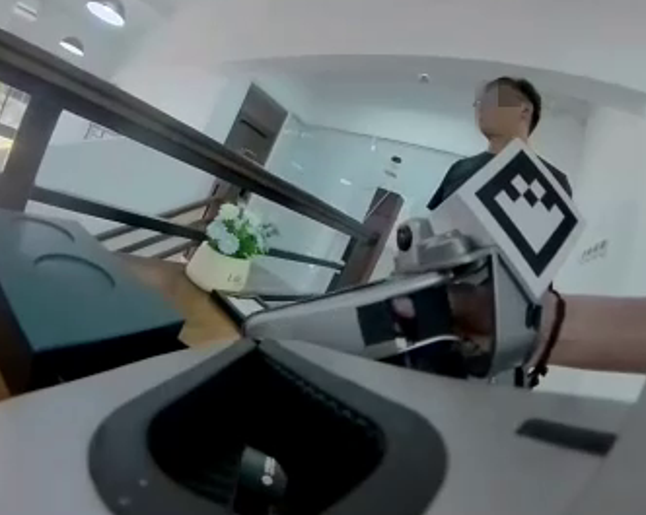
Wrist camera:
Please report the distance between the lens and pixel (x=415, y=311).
Its depth is about 0.150 metres.
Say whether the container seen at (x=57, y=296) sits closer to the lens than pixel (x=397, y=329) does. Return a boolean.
false
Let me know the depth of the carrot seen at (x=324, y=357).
I can't spot any carrot.
